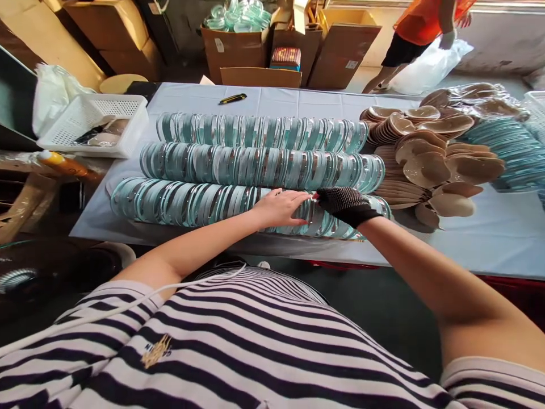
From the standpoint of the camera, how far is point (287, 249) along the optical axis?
58.2 cm

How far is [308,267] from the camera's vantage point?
135.3cm

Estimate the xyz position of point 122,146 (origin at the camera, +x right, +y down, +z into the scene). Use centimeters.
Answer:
(-60.8, -30.9, 65.8)

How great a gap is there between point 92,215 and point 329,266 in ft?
4.30

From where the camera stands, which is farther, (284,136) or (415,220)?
(415,220)

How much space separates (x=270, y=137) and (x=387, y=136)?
48.7 cm

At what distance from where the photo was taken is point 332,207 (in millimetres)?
391

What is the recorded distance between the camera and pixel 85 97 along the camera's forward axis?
0.70 m

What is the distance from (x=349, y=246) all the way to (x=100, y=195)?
0.98 m

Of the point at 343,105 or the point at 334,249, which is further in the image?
the point at 343,105

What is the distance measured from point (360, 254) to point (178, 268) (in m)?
0.59

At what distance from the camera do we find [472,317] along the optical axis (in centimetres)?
24.6

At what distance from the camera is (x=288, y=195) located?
423mm

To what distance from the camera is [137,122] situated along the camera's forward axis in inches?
27.21

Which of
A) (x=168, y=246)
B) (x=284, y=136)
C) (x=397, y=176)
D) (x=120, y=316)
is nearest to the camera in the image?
(x=120, y=316)

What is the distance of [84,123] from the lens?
0.72m

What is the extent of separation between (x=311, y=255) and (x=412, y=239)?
0.35 m

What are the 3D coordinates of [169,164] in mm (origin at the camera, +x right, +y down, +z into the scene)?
(-297, -149, 480)

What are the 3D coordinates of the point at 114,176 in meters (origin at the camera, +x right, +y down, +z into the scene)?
(-0.665, -0.157, 0.682)

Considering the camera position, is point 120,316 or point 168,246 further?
point 168,246

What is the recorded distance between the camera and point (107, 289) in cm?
19.0

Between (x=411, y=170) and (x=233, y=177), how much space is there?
634mm

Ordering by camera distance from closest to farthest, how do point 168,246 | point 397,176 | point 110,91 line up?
point 168,246, point 397,176, point 110,91
